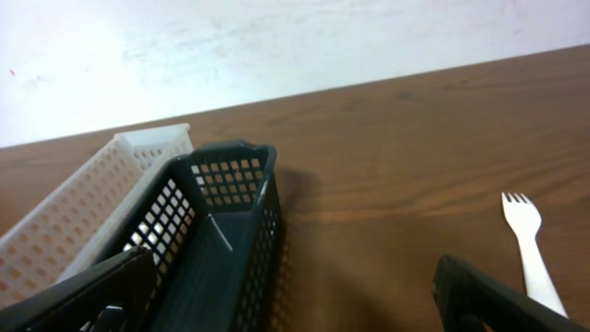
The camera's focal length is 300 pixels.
1. For alignment with the white fork, what lateral step should the arm take in m?
The left/right displacement of the white fork relative to the tool tip is 0.208 metres right.
2. How far must I push the gripper forward so the fingertips line up with the white fork in m?
Ignoring sideways offset, the white fork is ahead of the fingertips along the tool axis by 0.158 metres.
